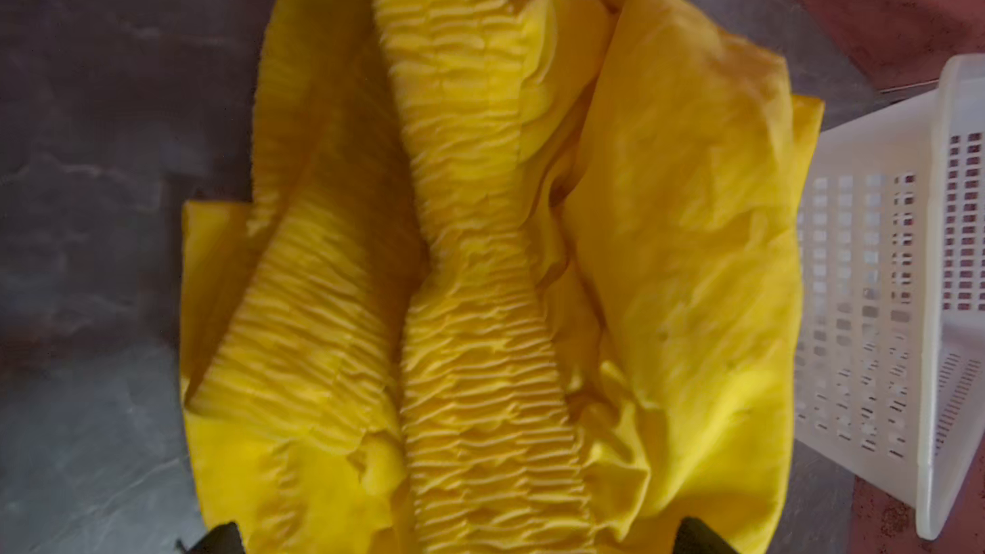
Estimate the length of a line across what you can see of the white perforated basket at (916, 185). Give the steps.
Real size ≈ 22.3 cm
Opposite edges: (888, 492), (920, 95)
Size in pixels = √((920 − 888)² + (492 − 95)²) = 398 px
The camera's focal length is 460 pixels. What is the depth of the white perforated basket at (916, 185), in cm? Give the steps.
Depth = focal length × real size ÷ size in pixels = 460 × 22.3 ÷ 398 = 25.8 cm
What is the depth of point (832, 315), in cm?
30.3
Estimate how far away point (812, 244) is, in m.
0.314
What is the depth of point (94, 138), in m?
0.119
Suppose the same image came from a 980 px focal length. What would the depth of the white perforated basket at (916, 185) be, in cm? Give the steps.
Depth = focal length × real size ÷ size in pixels = 980 × 22.3 ÷ 398 = 54.9 cm
